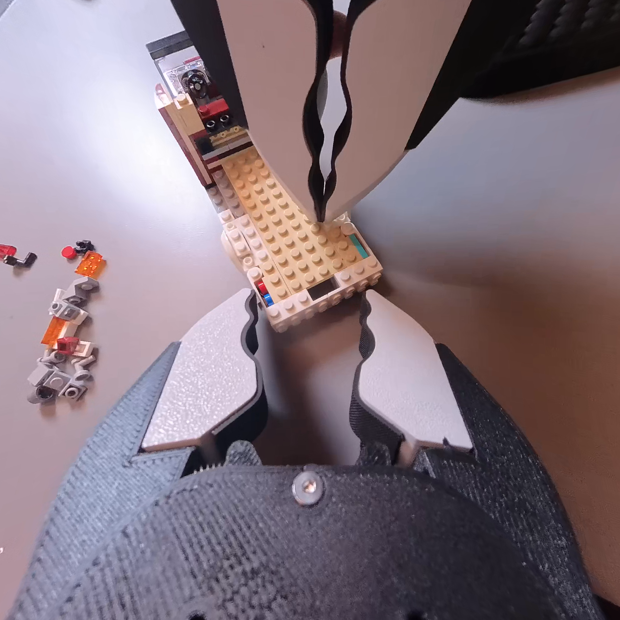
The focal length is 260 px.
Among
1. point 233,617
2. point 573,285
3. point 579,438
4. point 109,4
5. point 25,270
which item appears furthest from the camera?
point 109,4

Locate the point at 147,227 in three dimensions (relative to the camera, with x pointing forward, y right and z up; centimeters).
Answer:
(17.3, -10.8, 5.5)

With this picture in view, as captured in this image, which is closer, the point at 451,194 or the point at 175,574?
the point at 175,574

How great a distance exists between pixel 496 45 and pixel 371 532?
113mm

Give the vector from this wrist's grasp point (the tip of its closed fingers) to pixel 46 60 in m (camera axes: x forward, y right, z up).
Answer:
(0.090, -0.237, 0.215)

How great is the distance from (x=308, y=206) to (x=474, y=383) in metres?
0.097

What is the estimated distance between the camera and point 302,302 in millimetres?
131

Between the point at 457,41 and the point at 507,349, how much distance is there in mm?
132

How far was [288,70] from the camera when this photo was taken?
77mm

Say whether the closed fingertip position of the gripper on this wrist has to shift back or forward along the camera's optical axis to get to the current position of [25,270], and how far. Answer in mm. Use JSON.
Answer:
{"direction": "forward", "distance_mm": 23}

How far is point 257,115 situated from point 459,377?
109 mm

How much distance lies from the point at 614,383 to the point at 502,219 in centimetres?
10.3

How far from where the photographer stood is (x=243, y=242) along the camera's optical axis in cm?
14.1

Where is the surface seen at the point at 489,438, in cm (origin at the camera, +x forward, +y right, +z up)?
(6.3, 4.3, -3.1)

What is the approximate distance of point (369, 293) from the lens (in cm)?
12.1

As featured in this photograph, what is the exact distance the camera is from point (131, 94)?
21.4cm

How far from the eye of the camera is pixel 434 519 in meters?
0.046

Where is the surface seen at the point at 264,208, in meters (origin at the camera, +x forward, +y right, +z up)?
(0.147, -0.026, 0.057)

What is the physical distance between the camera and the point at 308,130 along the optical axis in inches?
3.64

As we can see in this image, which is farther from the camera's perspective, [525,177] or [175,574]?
[525,177]

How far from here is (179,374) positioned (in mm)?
78

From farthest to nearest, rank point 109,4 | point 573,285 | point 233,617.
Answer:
point 109,4
point 573,285
point 233,617

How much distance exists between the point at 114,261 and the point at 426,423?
0.194m

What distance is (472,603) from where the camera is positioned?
3.8cm

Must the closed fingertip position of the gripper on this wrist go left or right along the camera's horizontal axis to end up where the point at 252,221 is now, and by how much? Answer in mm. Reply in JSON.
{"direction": "left", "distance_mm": 32}

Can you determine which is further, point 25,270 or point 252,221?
point 25,270

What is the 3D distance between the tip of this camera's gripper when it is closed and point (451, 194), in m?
0.116
